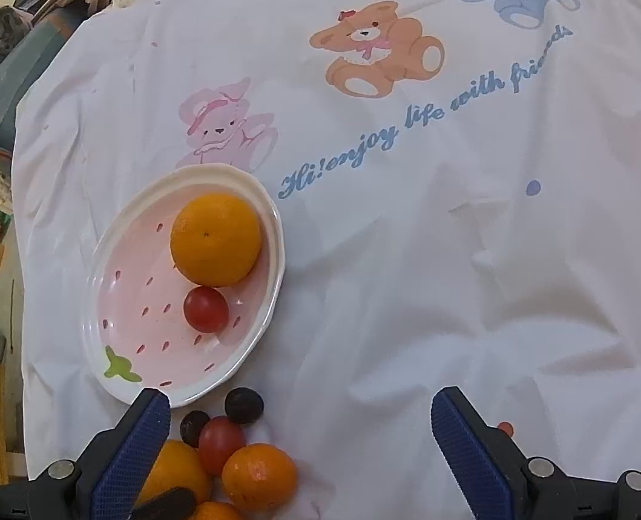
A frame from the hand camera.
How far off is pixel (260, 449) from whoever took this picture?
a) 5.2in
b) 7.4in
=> b)
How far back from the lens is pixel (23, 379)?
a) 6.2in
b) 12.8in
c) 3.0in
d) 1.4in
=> b)
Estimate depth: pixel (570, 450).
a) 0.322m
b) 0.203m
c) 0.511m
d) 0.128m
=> d)
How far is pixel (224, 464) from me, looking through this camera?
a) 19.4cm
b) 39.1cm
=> a)
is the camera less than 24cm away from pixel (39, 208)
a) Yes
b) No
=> b)
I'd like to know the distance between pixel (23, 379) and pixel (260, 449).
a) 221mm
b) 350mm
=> b)
